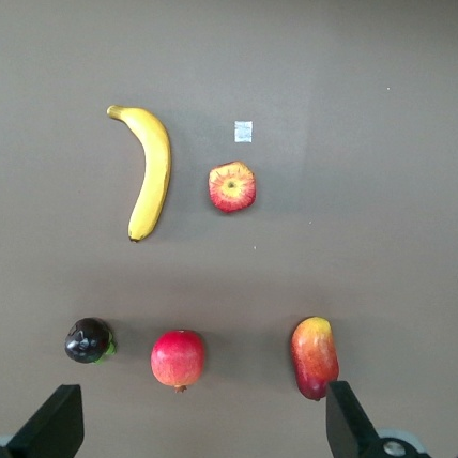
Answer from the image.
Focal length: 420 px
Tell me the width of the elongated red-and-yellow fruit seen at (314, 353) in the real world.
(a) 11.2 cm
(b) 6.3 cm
b
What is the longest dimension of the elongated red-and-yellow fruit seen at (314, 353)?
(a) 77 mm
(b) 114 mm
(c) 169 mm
b
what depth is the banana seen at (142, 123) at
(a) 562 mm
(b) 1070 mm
a
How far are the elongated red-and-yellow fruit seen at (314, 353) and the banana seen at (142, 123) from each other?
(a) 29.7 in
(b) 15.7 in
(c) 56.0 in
b
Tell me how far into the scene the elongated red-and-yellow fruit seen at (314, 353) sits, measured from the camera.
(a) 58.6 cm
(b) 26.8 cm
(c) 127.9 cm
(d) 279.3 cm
a
